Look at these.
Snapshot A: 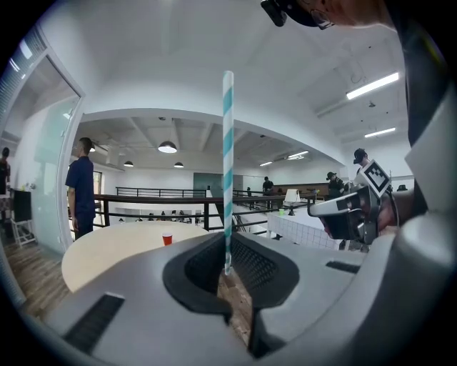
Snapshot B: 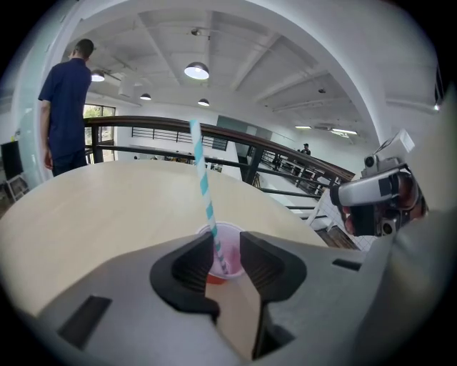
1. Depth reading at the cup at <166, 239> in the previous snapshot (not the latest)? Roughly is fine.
~0.6 m
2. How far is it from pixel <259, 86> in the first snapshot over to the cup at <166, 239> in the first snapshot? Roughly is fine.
~2.8 m
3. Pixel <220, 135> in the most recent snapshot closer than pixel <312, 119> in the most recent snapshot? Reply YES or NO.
YES
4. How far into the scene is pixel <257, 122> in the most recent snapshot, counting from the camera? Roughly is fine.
~6.0 m
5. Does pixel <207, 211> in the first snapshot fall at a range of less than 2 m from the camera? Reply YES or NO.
YES
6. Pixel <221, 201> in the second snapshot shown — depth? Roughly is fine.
~0.3 m
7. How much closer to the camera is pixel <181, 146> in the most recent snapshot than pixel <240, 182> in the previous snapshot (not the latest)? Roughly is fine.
1.1 m
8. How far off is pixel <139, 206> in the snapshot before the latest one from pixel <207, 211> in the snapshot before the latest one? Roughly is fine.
~7.0 m
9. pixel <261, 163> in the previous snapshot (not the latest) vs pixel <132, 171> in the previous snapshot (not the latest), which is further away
pixel <261, 163> in the previous snapshot (not the latest)
